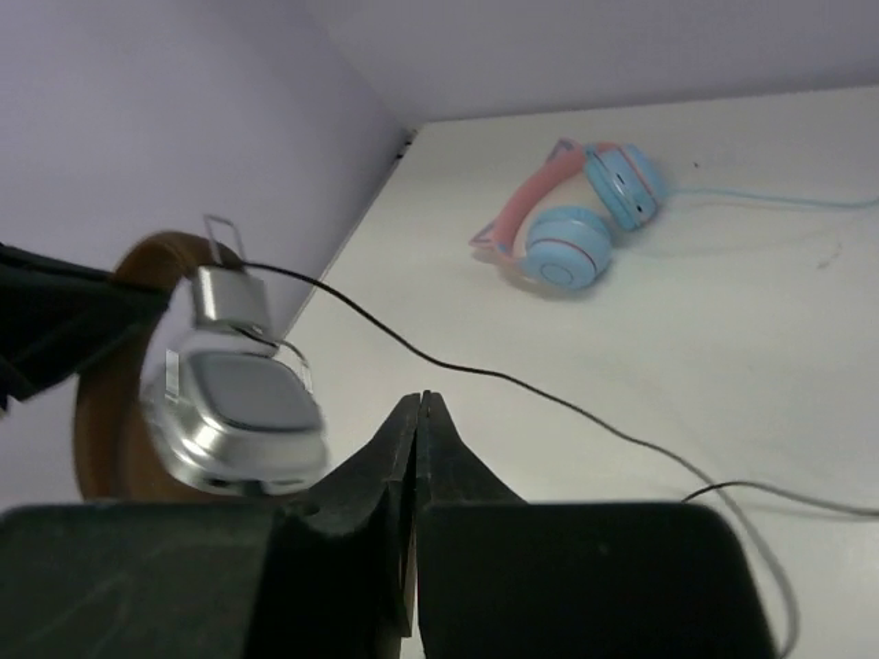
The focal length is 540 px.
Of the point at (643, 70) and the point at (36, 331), the point at (643, 70) is lower.
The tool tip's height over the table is 31.5 cm.
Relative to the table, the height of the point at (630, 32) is 8.8 cm.
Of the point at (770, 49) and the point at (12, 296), the point at (770, 49) is lower.
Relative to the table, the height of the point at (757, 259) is 0.0 cm.
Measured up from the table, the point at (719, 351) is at 0.0 cm.
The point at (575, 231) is 6.9 cm above the table.
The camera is 42.1 cm above the table.
